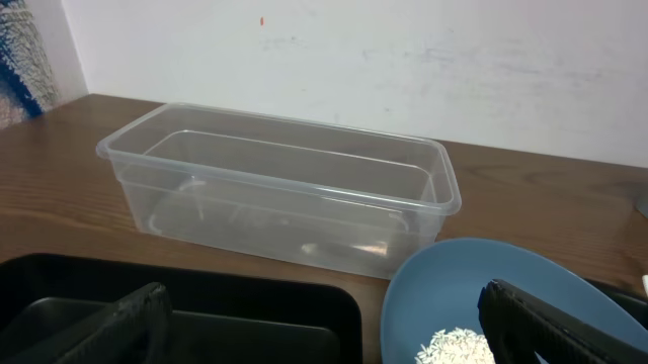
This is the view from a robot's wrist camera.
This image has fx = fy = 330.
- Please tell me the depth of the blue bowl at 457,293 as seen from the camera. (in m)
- 0.269 metres
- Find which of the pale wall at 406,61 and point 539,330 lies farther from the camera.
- the pale wall at 406,61
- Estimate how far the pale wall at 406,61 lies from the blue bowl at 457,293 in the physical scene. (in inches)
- 15.9 inches
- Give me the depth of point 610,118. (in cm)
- 55.0 centimetres
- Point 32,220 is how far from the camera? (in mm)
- 339 millimetres
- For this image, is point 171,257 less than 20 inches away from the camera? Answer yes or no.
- yes
